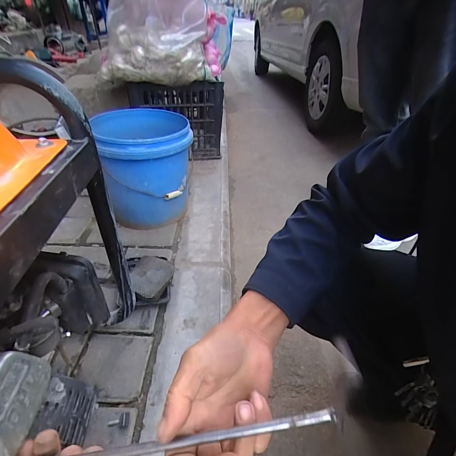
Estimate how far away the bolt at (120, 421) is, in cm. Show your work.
Edge pixels: (107, 423), (129, 423)
True size ≈ 3.3 cm
Size in pixels = 129 - 107 = 22 px
Focal length ≈ 290 px
Depth = focal length · true size / size in pixels = 290 · 3.3 / 22 = 43.5 cm
